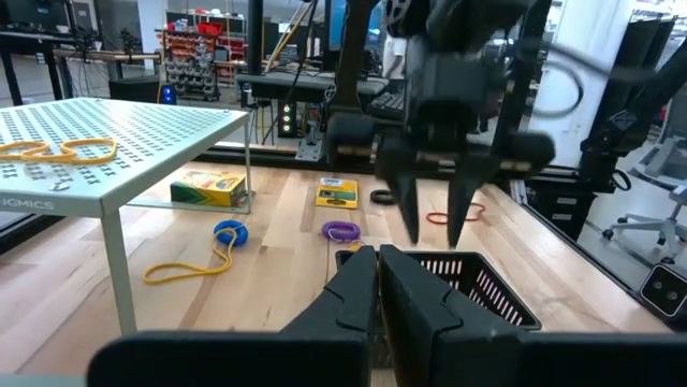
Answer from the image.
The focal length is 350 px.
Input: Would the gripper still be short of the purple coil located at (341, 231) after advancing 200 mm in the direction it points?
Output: Yes
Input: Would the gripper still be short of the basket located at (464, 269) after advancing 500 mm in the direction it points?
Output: No
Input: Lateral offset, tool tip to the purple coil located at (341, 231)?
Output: Left by 18 mm
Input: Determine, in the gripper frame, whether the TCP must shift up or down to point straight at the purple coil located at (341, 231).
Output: Down
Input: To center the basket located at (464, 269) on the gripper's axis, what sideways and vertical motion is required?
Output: Right by 116 mm; down by 146 mm
